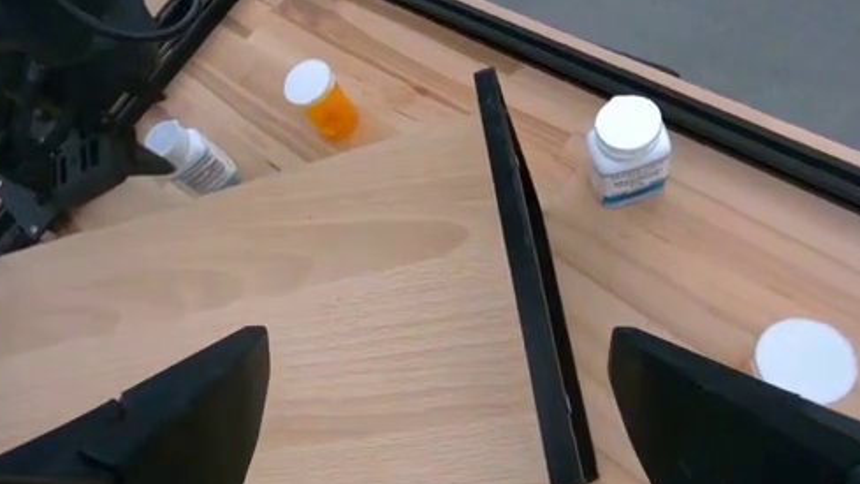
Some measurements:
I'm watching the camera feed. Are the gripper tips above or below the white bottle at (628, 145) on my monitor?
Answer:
In the image, the gripper tips are below the white bottle at (628, 145).
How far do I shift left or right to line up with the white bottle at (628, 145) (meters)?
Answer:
Looks like 0.136 meters to the right.
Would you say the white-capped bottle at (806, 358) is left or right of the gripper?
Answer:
The white-capped bottle at (806, 358)? right.
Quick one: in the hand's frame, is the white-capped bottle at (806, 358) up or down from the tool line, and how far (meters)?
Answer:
Shift 0.101 meters down.
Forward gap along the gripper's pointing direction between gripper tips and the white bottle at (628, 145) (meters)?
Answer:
Roughly 0.257 meters ahead of the tips.
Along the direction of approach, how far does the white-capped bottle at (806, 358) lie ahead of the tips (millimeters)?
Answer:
160 millimeters along the approach axis.
